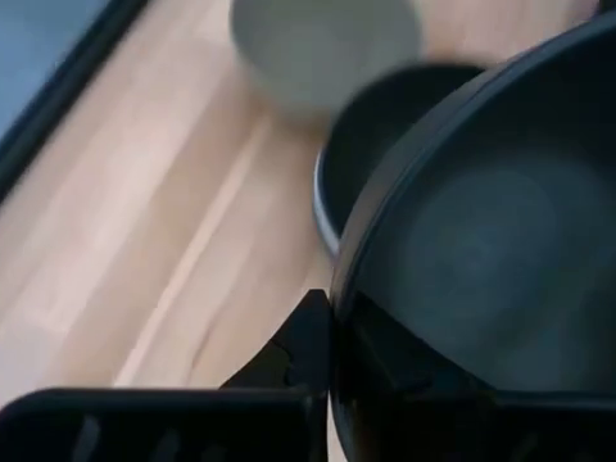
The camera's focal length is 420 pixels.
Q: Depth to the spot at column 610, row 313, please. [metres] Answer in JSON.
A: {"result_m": 0.150}
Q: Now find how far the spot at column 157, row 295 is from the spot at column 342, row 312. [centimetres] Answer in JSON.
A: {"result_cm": 25.5}
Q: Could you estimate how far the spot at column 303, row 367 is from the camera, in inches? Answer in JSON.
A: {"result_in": 2.5}
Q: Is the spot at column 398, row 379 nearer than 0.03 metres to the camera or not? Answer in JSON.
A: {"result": false}
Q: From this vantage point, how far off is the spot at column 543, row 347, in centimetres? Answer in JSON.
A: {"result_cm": 15.3}
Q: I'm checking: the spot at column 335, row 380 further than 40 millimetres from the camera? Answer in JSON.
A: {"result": true}
